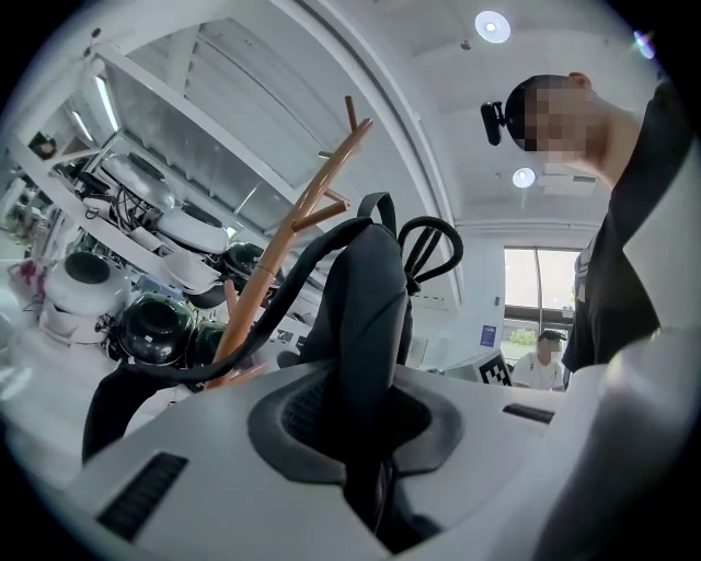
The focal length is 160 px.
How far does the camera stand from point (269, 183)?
19.94 inches

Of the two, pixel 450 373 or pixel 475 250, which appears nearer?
pixel 450 373

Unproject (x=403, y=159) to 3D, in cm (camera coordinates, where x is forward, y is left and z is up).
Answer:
(102.7, -38.2, 89.0)

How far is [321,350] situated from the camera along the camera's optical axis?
102 mm

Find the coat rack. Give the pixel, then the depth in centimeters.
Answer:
[286, 247], 25.3 centimeters

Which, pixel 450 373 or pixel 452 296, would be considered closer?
pixel 450 373

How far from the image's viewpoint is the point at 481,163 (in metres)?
2.88

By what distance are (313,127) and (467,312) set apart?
178.45 inches

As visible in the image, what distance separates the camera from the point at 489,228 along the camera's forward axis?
369.2cm

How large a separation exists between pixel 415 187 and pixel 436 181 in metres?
0.36

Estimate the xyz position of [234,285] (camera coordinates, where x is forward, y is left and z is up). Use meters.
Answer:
(0.543, 0.434, -0.019)

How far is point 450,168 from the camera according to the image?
10.476 ft

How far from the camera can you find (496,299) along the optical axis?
324.6 centimetres

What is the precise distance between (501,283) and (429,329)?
7.167 feet

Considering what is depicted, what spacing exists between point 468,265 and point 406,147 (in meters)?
4.04

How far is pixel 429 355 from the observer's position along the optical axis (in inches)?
140.77

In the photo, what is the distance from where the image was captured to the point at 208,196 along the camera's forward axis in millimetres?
756

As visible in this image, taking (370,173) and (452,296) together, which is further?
(452,296)
